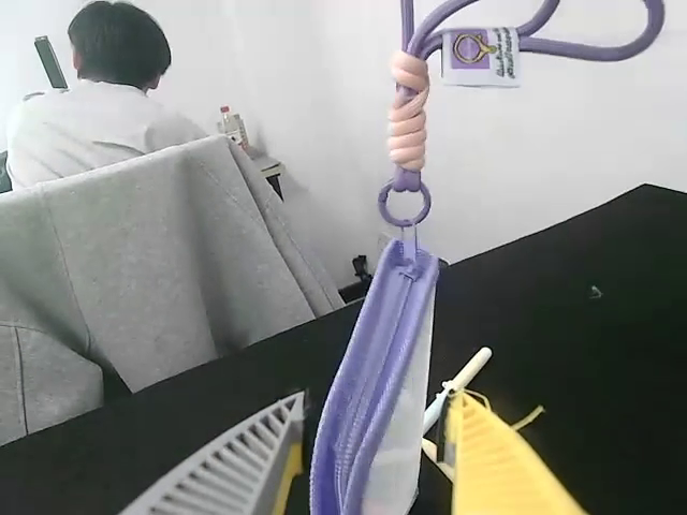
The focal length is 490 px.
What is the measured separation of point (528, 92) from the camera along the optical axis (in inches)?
42.40

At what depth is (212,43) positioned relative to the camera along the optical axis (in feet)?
5.884

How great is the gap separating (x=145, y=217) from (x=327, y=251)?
4.834 ft

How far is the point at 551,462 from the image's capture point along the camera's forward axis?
0.347m

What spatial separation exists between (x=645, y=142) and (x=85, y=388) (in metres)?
0.965

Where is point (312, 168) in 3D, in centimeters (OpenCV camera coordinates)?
(-7.4, -33.5, 194.2)

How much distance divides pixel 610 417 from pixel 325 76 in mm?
1652

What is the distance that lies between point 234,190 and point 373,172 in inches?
50.31

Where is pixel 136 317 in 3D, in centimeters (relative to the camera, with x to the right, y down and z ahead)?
(-27.7, 9.1, 69.7)

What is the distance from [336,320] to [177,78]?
1571 mm

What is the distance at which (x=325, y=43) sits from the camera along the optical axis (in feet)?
5.780

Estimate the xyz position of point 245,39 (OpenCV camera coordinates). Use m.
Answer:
(-0.315, -0.782, 1.791)

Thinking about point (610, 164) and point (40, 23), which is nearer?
point (610, 164)

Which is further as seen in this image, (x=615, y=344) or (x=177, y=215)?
(x=177, y=215)

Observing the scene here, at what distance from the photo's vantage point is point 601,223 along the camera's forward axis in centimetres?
62.2

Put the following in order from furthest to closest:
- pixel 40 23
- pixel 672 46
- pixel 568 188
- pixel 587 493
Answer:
pixel 40 23
pixel 568 188
pixel 672 46
pixel 587 493

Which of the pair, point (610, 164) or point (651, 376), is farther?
point (610, 164)

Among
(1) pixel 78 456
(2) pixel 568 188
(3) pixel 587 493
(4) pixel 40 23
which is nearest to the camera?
(3) pixel 587 493

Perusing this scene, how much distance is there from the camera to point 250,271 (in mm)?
757

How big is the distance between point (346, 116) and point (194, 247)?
1308mm

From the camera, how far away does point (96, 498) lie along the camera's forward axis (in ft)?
1.429

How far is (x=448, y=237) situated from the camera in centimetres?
165.8

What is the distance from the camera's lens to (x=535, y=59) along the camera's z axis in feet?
3.376
